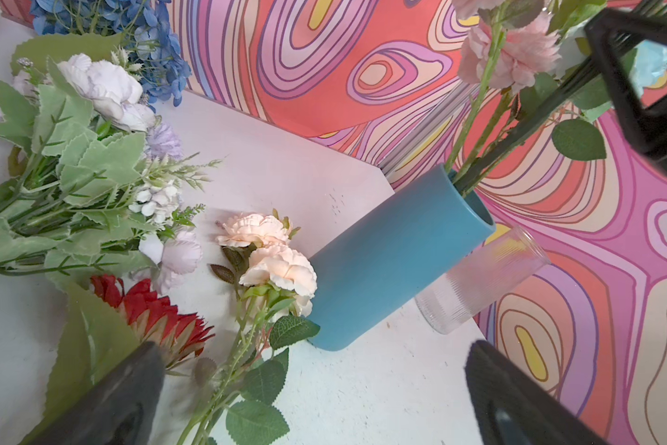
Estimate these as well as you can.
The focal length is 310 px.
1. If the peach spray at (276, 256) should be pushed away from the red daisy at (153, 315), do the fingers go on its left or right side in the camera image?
Left.
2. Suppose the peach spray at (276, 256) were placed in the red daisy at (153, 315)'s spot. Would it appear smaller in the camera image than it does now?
No.
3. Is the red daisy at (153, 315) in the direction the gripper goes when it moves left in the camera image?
Yes.
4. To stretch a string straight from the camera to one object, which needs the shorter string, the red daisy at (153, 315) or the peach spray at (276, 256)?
The red daisy.
